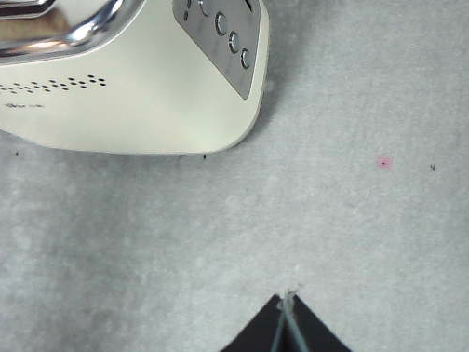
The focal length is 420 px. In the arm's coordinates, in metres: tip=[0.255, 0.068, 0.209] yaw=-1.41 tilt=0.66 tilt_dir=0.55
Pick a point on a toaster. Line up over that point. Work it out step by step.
Toaster: pixel (118, 76)
Going straight down, the gripper lands at: (364, 315)
Error right in the picture: about -0.113 m
Error up in the picture: about 0.126 m
Picture right, in the arm's axes = (cos(yaw), sin(yaw)) = (cos(-1.41), sin(-1.41)) = (0.160, -0.987)
Picture up, in the arm's axes = (-sin(yaw), cos(yaw)) = (0.987, 0.160)
Move = error right * picture right + error up * picture up = -0.113 * (0.160, -0.987) + 0.126 * (0.987, 0.160) = (0.106, 0.132) m
Goal = tip + move = (0.255, 0.068) + (0.106, 0.132) = (0.361, 0.200) m
Length of the move = sqrt(0.106^2 + 0.132^2) = 0.169 m
Already lined up (within 0.02 m)? 0.169 >= 0.02, so no
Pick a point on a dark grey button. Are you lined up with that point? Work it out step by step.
Dark grey button: pixel (246, 62)
Going straight down, the gripper lands at: (364, 315)
Error right in the picture: about -0.073 m
Error up in the picture: about 0.182 m
Picture right, in the arm's axes = (cos(yaw), sin(yaw)) = (cos(-1.41), sin(-1.41)) = (0.160, -0.987)
Picture up, in the arm's axes = (-sin(yaw), cos(yaw)) = (0.987, 0.160)
Move = error right * picture right + error up * picture up = -0.073 * (0.160, -0.987) + 0.182 * (0.987, 0.160) = (0.168, 0.101) m
Goal = tip + move = (0.255, 0.068) + (0.168, 0.101) = (0.423, 0.169) m
Length of the move = sqrt(0.168^2 + 0.101^2) = 0.196 m
Lined up (within 0.02 m)? 0.196 >= 0.02, so no
